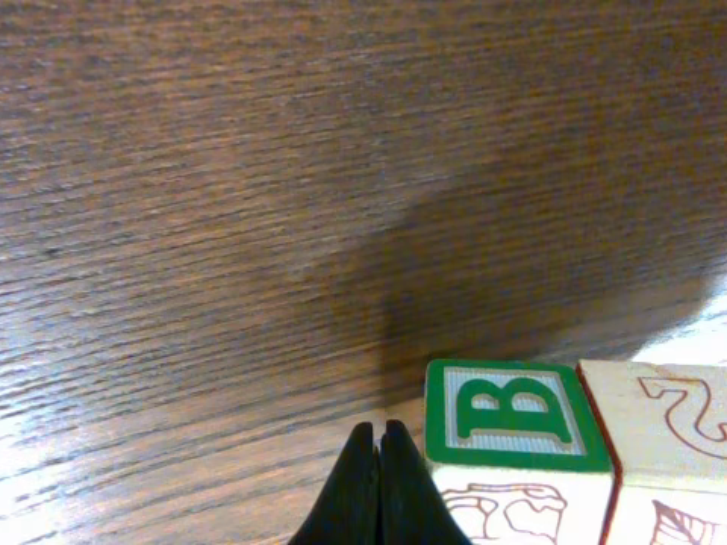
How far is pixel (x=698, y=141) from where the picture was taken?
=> around 100mm
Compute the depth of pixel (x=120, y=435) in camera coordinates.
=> around 94mm
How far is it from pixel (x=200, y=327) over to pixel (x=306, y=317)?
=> around 19mm
